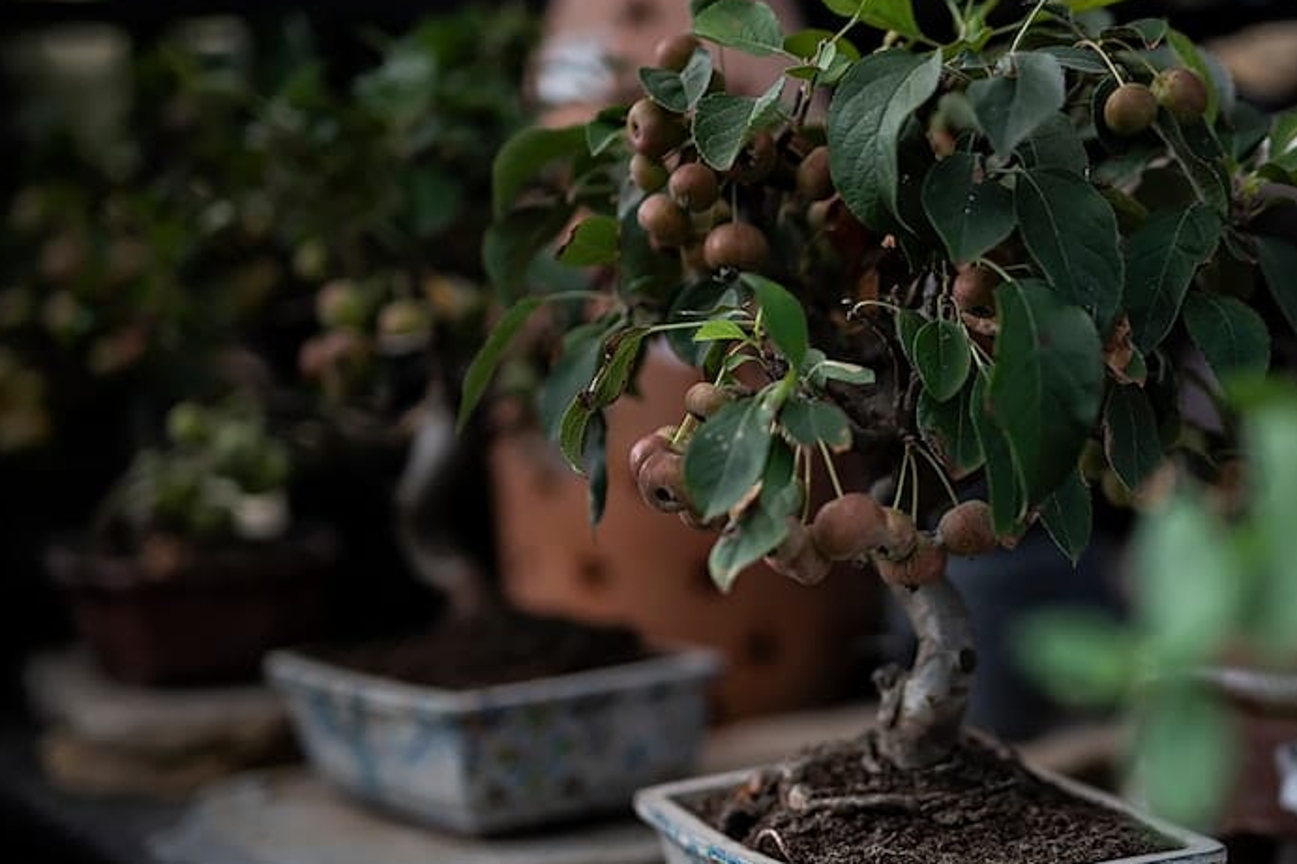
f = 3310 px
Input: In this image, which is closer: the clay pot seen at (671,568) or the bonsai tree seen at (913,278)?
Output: bonsai tree
